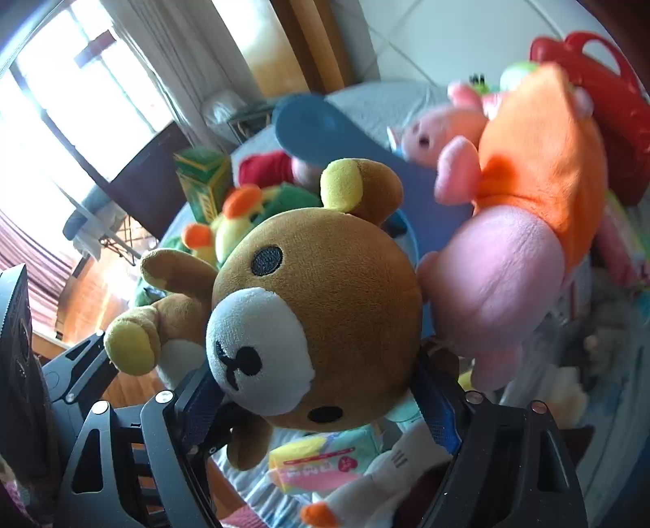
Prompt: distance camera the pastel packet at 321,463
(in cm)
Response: About 13.6 centimetres from the camera.

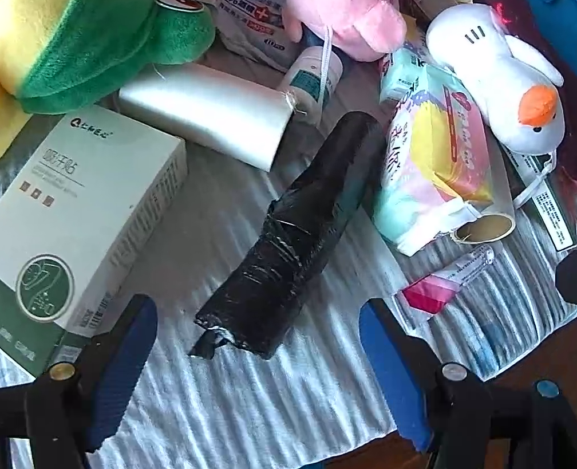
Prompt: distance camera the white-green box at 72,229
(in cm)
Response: About 14.1 centimetres from the camera.

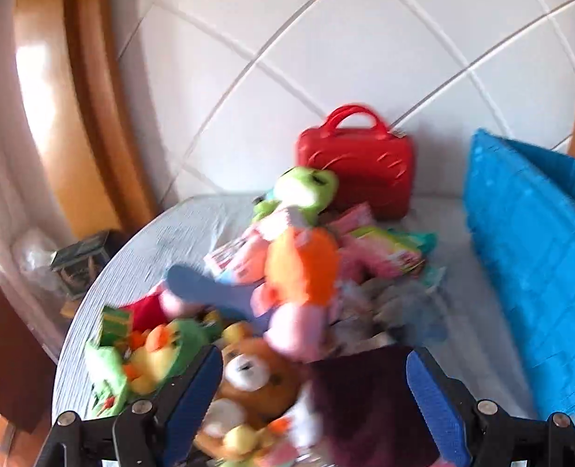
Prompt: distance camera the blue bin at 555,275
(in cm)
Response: About 26.6 centimetres from the camera.

